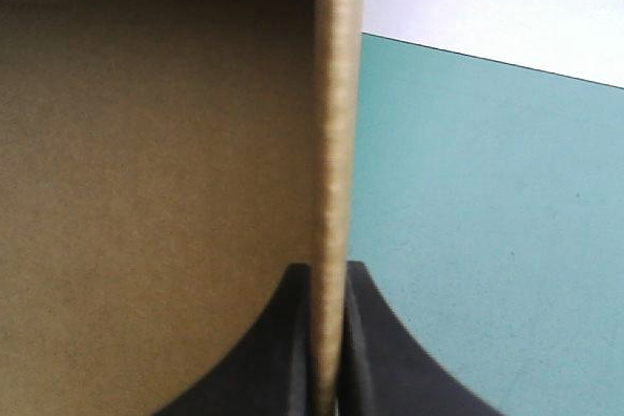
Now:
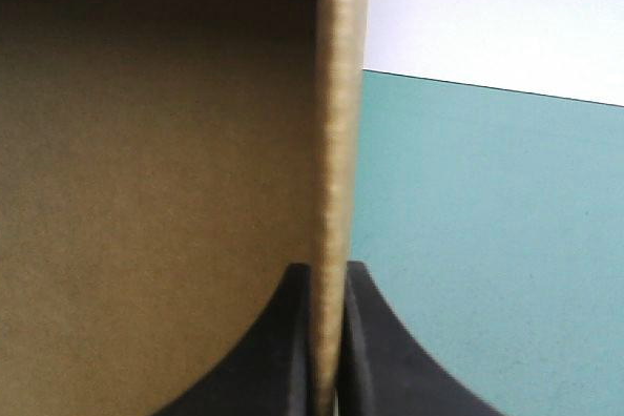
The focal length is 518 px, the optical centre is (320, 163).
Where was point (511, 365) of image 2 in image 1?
[480, 337]
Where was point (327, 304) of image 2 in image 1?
moved
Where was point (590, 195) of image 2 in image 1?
[581, 178]
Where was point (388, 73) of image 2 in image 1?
[388, 38]
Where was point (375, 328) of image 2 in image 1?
on the gripper
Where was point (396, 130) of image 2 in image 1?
[393, 99]
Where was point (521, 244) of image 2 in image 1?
[505, 221]
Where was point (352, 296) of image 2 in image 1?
on the gripper
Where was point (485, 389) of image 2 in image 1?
[452, 358]
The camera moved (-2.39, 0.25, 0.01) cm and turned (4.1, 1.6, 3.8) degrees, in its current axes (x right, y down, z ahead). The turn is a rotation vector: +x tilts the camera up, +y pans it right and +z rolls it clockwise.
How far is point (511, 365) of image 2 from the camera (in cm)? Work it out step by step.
In image 1: (480, 337)
Lens distortion: small
Corrected for the turn = (480, 337) rotated by (-4.1, -1.6, -3.8) degrees = (481, 367)
Disparity in x = 481 − 511 = -30 px
Pixels from centre = 481 − 320 = 161 px
Depth = (focal length × move right − pixels from centre × move ahead) / disparity = (518 × (-2.39) − 161 × 0.01) / (-30) = (-1238.02 − 1.61) / (-30) = -1239.63 / (-30) = 41.3 cm
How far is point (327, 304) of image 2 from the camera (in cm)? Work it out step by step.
In image 1: it moved, so can't triangulate
Depth by eye ≈ 8.9 cm
